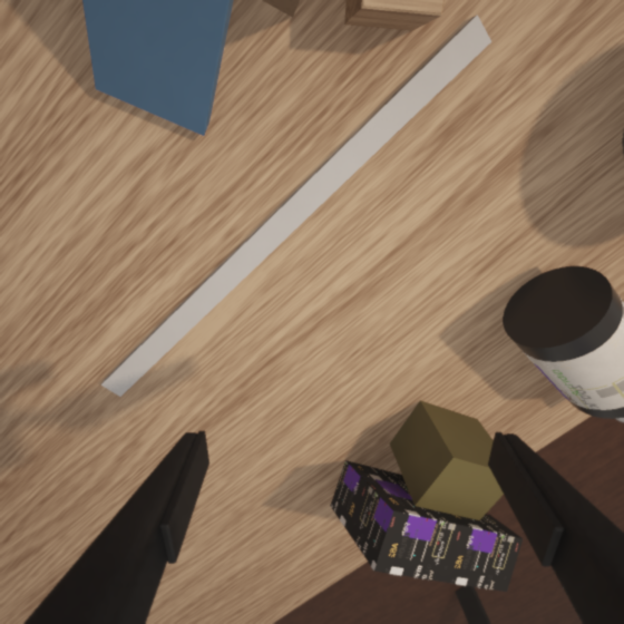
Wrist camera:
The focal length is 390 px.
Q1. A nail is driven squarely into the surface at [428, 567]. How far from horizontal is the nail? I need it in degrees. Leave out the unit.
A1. 64

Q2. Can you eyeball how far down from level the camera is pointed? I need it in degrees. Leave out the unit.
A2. 62

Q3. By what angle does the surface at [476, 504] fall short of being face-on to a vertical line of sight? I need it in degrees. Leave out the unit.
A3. 0

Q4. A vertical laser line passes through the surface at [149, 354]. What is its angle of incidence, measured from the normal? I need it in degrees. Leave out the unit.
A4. 0

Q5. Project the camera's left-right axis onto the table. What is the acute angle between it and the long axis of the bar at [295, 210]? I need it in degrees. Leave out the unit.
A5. 42

